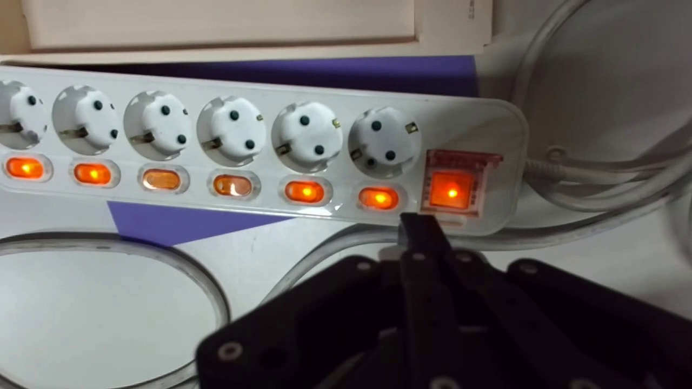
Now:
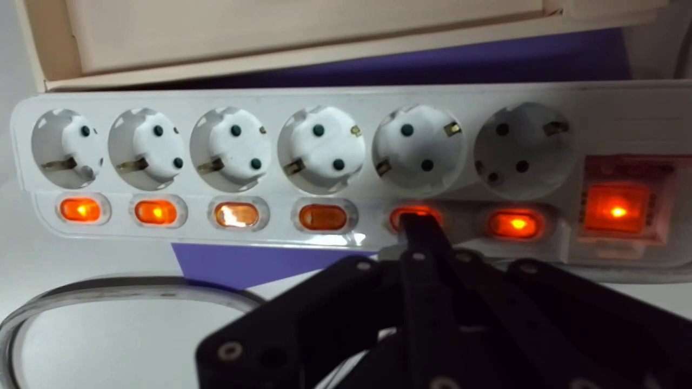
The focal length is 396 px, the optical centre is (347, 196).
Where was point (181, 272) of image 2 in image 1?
[116, 229]
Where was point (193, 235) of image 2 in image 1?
[124, 194]
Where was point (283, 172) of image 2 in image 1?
[201, 147]
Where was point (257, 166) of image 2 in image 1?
[182, 141]
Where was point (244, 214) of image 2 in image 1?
[167, 180]
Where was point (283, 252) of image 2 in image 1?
[205, 215]
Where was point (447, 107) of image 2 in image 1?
[331, 106]
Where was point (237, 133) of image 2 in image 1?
[166, 112]
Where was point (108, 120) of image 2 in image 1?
[53, 93]
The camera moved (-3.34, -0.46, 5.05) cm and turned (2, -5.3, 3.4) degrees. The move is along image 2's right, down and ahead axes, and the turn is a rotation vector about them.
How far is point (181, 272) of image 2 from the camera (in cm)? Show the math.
Match in image 1: (116, 229)
Lens distortion: small
Corrected for the turn = (116, 229) rotated by (-2, 5.3, -3.4) degrees = (165, 253)
Parallax in y = 253 - 272 = -19 px
Pixels from centre = 253 - 196 = 57 px
Depth = (focal length * move down - pixels from centre * move ahead) / parallax = (396 * (-0.46) - 57 * 5.05) / (-19) = (-182.16 - 287.85) / (-19) = -470.01 / (-19) = 24.7 cm
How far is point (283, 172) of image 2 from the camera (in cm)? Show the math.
Match in image 1: (201, 147)
Lens distortion: small
Corrected for the turn = (201, 147) rotated by (-2, 5.3, -3.4) degrees = (240, 170)
Parallax in x = 240 - 283 = -43 px
Pixels from centre = 240 - 347 = -107 px
Depth = (focal length * move right - pixels from centre * move ahead) / parallax = (396 * (-3.34) - (-107) * 5.05) / (-43) = (-1322.64 - (-540.35)) / (-43) = -782.29 / (-43) = 18.2 cm
